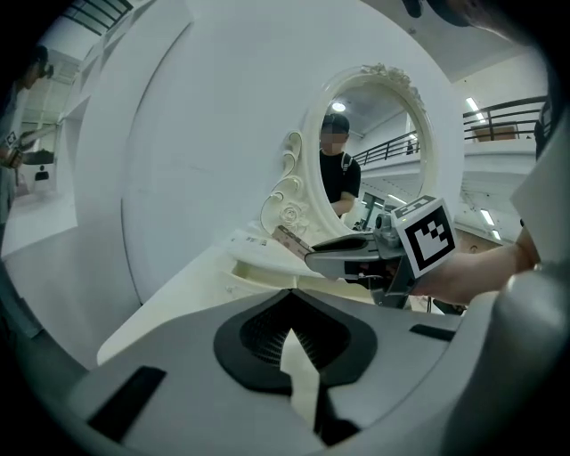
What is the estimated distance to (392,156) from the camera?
3.706 metres

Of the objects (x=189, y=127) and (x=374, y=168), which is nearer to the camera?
(x=189, y=127)

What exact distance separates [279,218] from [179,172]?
39.5 cm

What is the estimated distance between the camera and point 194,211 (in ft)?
1.372

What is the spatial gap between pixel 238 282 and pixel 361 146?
7581 millimetres

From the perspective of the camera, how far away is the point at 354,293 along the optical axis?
404mm

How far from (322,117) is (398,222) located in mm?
380

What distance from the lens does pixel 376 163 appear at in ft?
15.031

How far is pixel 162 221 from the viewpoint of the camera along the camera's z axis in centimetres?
42.2

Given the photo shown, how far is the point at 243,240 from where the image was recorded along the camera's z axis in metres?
0.353

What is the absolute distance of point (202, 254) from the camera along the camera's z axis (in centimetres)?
38.5

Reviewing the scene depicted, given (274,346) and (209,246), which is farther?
(209,246)

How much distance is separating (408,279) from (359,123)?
6.910m

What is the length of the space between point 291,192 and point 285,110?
262mm

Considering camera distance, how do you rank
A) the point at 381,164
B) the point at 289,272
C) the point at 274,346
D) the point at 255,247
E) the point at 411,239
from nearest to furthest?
the point at 274,346
the point at 411,239
the point at 289,272
the point at 255,247
the point at 381,164

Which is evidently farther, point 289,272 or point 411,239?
point 289,272

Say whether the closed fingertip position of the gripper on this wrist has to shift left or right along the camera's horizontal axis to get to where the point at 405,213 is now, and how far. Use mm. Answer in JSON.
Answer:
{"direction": "right", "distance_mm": 130}

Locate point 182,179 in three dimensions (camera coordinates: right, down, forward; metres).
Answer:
(-0.367, -0.165, 0.389)

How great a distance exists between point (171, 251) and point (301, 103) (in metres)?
0.724

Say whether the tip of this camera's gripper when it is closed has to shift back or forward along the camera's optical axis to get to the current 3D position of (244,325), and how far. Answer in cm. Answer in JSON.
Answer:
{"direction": "back", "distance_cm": 5.2}

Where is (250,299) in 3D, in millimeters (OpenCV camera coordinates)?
(-26, 52, 87)

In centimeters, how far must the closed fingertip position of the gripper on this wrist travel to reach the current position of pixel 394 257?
11.0

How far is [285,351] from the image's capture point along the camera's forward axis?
0.186 metres

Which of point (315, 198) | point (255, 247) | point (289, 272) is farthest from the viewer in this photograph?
point (315, 198)

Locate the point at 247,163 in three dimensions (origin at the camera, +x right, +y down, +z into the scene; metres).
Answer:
(-0.121, -0.193, 0.381)

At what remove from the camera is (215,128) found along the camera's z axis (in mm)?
351

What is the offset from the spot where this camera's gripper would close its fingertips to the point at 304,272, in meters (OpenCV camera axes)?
(0.033, 0.056, 0.194)
